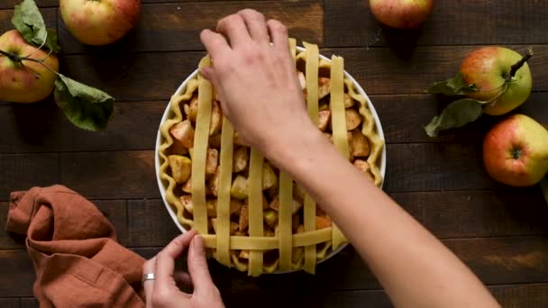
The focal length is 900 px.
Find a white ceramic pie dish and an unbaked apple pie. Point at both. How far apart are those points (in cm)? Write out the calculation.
White ceramic pie dish: pixel (181, 90), depth ~ 105.1 cm
Unbaked apple pie: pixel (250, 182), depth ~ 100.1 cm
Offset in the image plane ~ 13.4 cm
Depth offset = 105.1 - 100.1 = 5.0 cm
Distance = sqrt(offset in the image plane**2 + depth offset**2) = sqrt(13.4**2 + 5.0**2) = 14.3 cm
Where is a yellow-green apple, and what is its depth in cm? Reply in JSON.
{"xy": [496, 79], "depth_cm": 106.9}
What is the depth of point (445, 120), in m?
1.102
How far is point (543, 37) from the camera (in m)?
1.131
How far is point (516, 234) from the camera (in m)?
1.138
